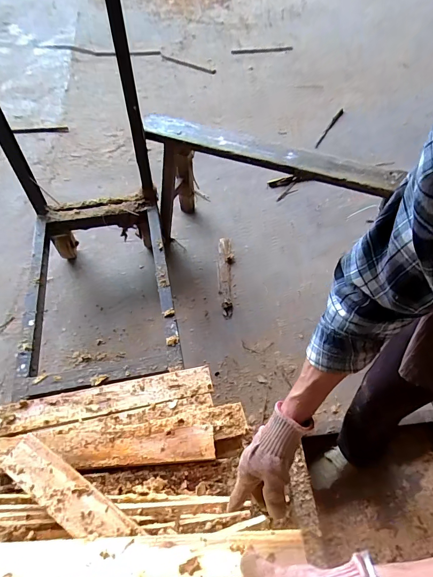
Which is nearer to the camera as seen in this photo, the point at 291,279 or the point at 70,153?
the point at 291,279

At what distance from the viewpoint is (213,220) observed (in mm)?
1639

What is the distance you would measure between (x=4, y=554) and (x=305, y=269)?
1.21m

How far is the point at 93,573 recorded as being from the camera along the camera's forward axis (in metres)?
0.47

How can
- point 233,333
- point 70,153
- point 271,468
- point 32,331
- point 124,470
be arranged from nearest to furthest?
point 271,468 < point 124,470 < point 32,331 < point 233,333 < point 70,153

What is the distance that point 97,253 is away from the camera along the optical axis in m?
1.49

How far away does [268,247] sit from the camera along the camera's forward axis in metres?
1.50

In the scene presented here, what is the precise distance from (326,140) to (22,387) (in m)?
1.98

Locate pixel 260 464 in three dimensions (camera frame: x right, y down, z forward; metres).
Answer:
(0.056, 0.228, 0.427)

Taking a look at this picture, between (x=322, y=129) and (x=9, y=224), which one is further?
(x=322, y=129)

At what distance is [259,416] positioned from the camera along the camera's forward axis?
3.216 ft

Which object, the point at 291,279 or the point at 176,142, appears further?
the point at 291,279

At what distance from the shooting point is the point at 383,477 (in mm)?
875

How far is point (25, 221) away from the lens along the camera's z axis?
1.66 meters

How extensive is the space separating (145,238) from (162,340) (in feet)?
1.64

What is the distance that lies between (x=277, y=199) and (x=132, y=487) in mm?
1424

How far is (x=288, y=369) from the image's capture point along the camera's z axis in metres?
1.10

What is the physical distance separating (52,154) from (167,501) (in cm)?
203.1

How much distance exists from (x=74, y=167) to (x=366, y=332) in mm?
1978

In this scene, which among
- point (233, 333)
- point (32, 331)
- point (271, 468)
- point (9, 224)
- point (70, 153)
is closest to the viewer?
point (271, 468)

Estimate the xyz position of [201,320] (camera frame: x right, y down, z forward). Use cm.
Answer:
(-5.5, 11.7, 124.5)

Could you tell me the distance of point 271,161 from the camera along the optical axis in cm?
110.4

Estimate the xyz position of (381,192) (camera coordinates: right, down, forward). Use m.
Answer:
(0.497, -0.284, 1.038)
